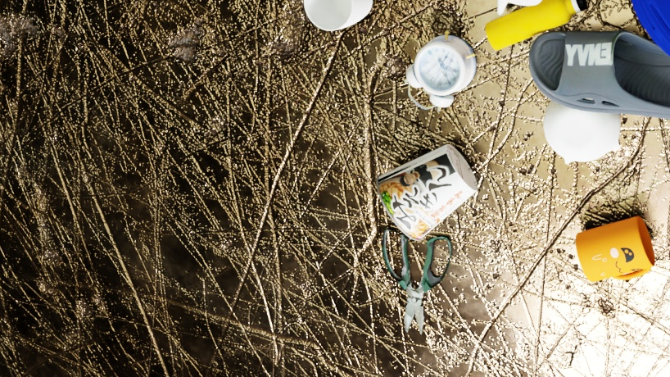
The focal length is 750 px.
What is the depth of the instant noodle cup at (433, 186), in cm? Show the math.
Edge pixels: (387, 213), (472, 170)
Actual size ≈ 14.9 cm
Size in pixels = √((472 - 387)² + (213 - 170)²) = 95 px
Depth = focal length × actual size / size in pixels = 750 × 14.9 / 95 = 117.6 cm
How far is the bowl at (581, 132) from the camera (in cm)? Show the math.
Edge pixels: (543, 130), (620, 130)
Actual size ≈ 11.3 cm
Size in pixels = 620 - 543 = 77 px
Depth = focal length × actual size / size in pixels = 750 × 11.3 / 77 = 110.1 cm
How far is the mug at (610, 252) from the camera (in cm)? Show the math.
Edge pixels: (578, 260), (651, 241)
Actual size ≈ 11.3 cm
Size in pixels = √((651 - 578)² + (260 - 241)²) = 75 px
Depth = focal length × actual size / size in pixels = 750 × 11.3 / 75 = 113.0 cm
